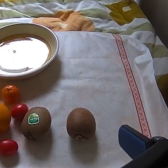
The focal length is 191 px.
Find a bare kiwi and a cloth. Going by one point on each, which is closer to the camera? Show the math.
Bare kiwi: at (81, 123), depth ~ 30.4 cm
Cloth: at (92, 83), depth ~ 41.0 cm
Compare the depths: 30.4 < 41.0
Answer: bare kiwi
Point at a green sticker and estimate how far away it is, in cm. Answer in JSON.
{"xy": [35, 120], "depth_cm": 31.0}
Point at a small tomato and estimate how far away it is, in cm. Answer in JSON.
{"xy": [8, 147], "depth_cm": 29.5}
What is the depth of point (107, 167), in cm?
29.0
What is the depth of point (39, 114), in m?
0.317
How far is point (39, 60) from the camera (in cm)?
44.6
